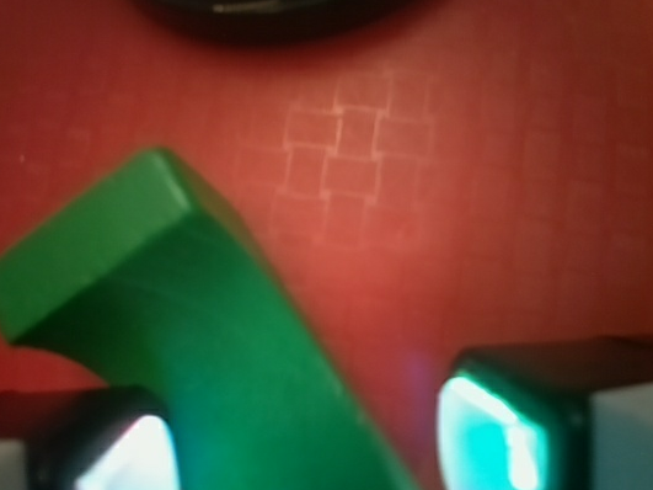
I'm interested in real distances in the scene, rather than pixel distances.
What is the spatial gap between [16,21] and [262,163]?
7.5 centimetres

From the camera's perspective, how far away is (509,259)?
2.84 inches

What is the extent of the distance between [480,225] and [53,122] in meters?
0.091

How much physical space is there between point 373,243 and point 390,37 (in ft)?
0.137

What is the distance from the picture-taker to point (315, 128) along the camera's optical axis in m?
0.080

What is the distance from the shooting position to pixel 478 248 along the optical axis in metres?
0.073

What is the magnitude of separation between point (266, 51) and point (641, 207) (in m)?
0.078

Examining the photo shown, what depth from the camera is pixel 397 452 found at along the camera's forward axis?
0.221 feet

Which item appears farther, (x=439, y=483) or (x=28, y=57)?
(x=28, y=57)

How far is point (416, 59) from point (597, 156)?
0.126ft

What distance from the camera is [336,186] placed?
0.077m

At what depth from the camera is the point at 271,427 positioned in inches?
2.57

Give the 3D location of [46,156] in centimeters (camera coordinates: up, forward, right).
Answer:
(1.9, 8.3, -6.1)

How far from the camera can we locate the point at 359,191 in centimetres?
7.7

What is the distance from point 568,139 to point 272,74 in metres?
0.058

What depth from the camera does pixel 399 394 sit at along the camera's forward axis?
0.070m

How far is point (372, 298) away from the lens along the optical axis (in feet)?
0.241

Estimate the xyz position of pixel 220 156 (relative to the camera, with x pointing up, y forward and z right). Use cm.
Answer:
(1.7, 8.0, -2.1)

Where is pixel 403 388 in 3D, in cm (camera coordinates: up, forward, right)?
(-2.5, 7.0, 1.4)
